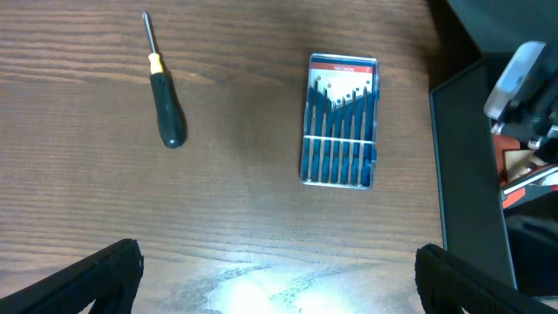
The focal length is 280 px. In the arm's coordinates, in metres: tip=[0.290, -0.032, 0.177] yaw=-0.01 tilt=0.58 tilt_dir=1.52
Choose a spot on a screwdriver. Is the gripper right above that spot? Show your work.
Screwdriver: pixel (171, 121)
Spot straight below the gripper: (275, 215)
Offset right in the image ≈ -0.102 m
Offset up in the image ≈ 0.089 m
Image right, in the arm's axes = (cos(yaw), sin(yaw)) = (cos(-0.01), sin(-0.01)) = (1.000, -0.010)
Image up, in the arm's axes = (-sin(yaw), cos(yaw)) = (0.010, 1.000)
Move = offset right × image right + offset up × image up = -0.102 × (1.000, -0.010) + 0.089 × (0.010, 1.000) = (-0.101, 0.090) m
New position = tip + move = (0.290, -0.032) + (-0.101, 0.090) = (0.189, 0.058) m
Distance to move = √((-0.101)² + 0.090²) = 0.135 m
Lined up (within 0.02 m)? 0.135 ≥ 0.02, so no
